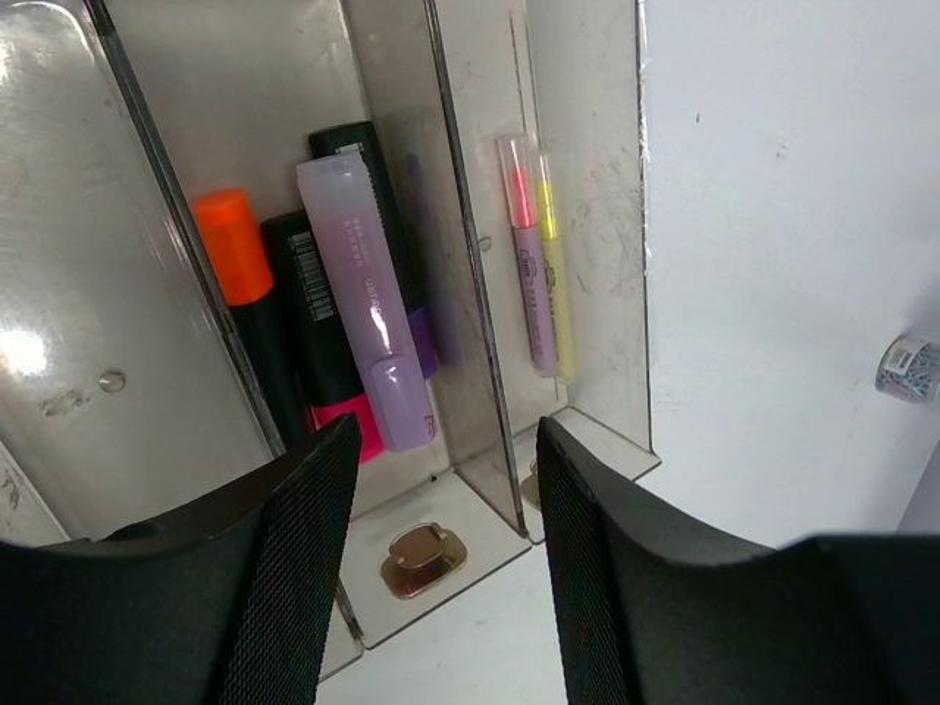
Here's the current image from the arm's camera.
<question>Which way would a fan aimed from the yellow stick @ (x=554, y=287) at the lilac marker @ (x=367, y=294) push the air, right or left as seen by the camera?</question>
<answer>left</answer>
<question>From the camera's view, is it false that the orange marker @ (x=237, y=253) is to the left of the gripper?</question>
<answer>no</answer>
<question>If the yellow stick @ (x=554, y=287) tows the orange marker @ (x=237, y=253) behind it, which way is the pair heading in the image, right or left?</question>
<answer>right</answer>
